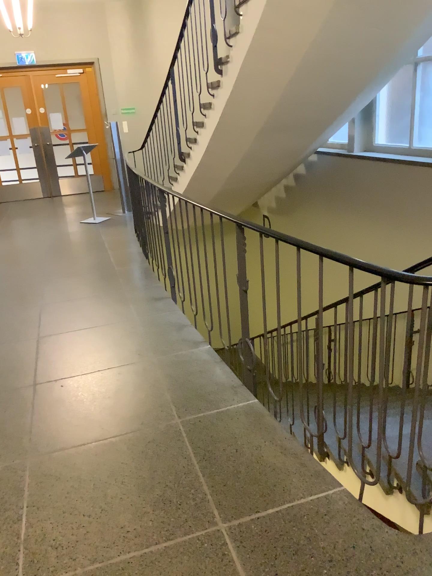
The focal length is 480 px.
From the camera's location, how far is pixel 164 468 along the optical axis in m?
2.01

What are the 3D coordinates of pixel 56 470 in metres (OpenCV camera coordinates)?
(-0.68, 0.80, 2.04)

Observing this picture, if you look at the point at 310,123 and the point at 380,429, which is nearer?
the point at 380,429

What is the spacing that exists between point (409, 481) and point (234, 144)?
3705mm

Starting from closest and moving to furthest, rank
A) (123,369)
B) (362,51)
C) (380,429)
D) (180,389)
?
(380,429), (180,389), (123,369), (362,51)

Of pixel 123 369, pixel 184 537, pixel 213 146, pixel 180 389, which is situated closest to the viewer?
pixel 184 537

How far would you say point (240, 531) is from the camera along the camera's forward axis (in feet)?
5.51

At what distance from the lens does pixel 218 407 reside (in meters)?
2.40

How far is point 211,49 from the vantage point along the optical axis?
409cm

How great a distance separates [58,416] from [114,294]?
1.73 metres

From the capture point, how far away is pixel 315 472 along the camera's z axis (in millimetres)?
1914

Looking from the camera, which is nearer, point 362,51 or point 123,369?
point 123,369

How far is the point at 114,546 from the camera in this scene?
1.65 metres

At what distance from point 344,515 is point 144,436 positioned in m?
0.95

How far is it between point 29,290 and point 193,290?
1889 mm

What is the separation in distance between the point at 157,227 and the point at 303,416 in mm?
1875

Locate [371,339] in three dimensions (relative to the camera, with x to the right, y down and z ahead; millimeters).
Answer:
(680, 253, 2080)

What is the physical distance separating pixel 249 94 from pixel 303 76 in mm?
484

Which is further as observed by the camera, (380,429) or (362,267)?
(380,429)

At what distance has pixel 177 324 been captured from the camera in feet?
11.0

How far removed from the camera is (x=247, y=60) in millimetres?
3633

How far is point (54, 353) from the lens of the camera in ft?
10.2

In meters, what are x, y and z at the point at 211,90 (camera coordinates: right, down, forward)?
(-0.03, -1.73, 4.32)
